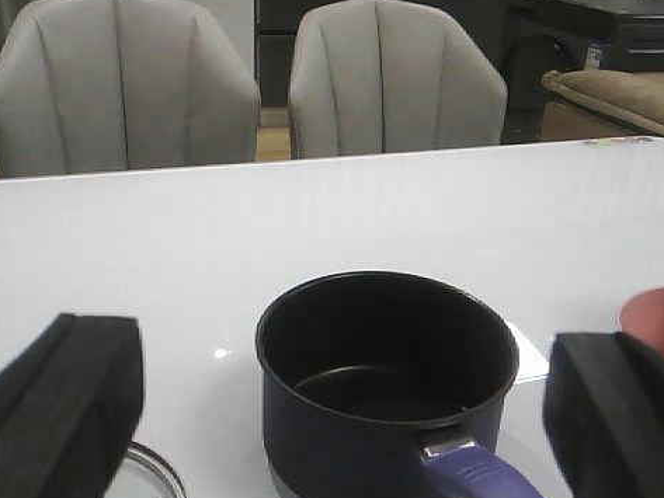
The spot at (125, 291) vs the spot at (59, 18), which is nearer the lens? Format: JSON Answer: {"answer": "spot at (125, 291)"}
Checking: how far is the spot at (47, 30) from my camera right now (m)? Format: JSON Answer: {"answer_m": 1.2}
Identify whichever of the spot at (110, 18) and the spot at (645, 403) lies farther from the camera. Format: JSON Answer: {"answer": "spot at (110, 18)"}
the camera and the spot at (553, 91) more than 0.9 metres apart? Format: JSON Answer: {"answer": true}
Distance of the spot at (125, 291) relative to the spot at (254, 404) (m)? Format: JSON Answer: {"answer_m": 0.2}
distance camera the spot at (254, 404)
In m, please. Format: JSON Answer: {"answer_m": 0.5}
